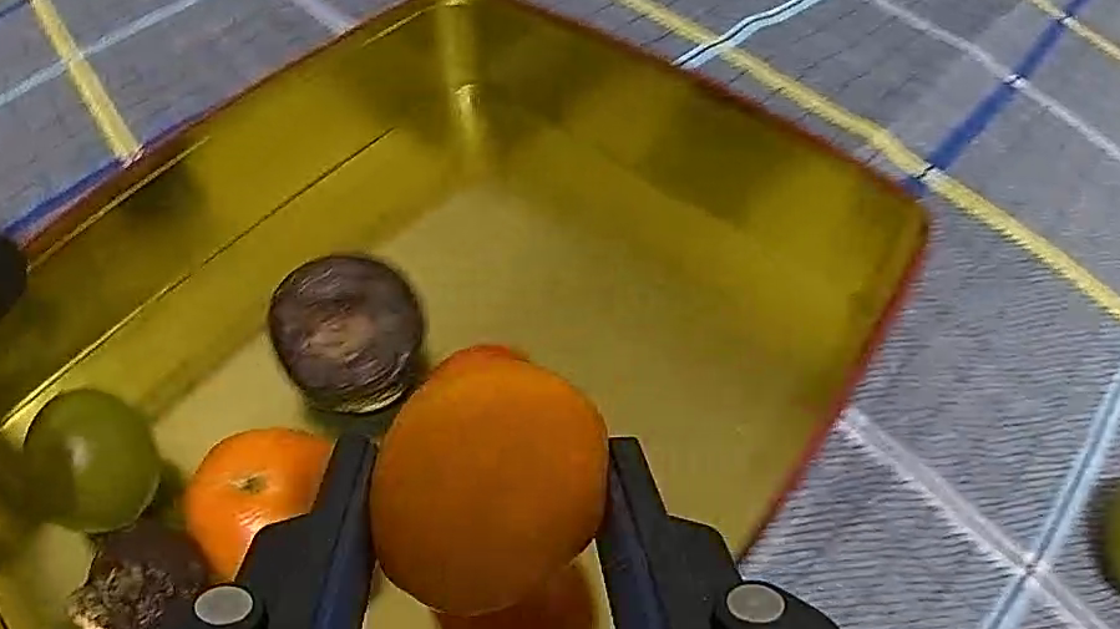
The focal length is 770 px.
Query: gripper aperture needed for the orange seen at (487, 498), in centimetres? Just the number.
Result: 3.2
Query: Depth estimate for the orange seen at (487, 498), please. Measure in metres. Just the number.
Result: 0.098
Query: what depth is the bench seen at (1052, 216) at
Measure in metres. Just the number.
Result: 0.231
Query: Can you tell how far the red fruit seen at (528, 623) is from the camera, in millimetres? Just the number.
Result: 136
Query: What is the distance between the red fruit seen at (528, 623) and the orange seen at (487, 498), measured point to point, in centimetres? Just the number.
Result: 5.5
